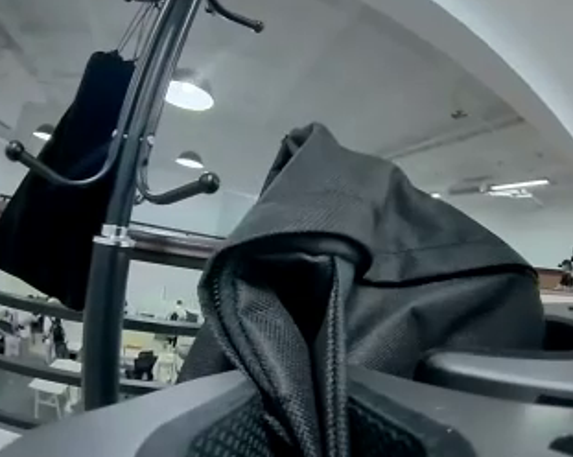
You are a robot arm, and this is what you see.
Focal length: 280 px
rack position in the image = (67, 177)
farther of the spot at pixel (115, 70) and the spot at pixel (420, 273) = the spot at pixel (115, 70)
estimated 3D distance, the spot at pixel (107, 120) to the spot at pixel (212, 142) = 495.2 centimeters
